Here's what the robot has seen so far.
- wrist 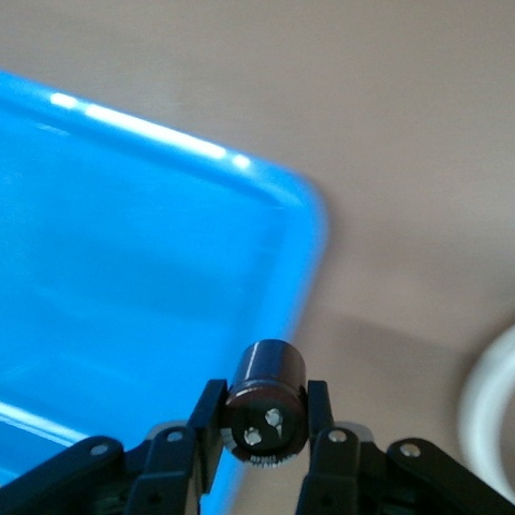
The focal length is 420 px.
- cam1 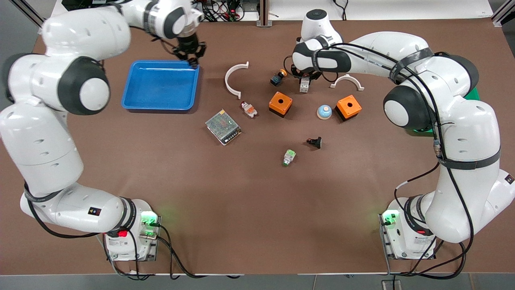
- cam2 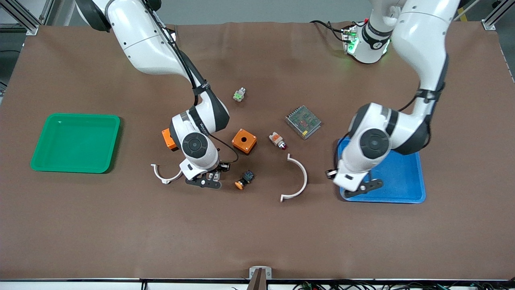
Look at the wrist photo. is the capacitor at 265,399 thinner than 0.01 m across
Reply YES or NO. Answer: NO.
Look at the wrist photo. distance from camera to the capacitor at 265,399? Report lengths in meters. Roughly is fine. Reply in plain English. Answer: The capacitor at 265,399 appears at a camera distance of 0.14 m.
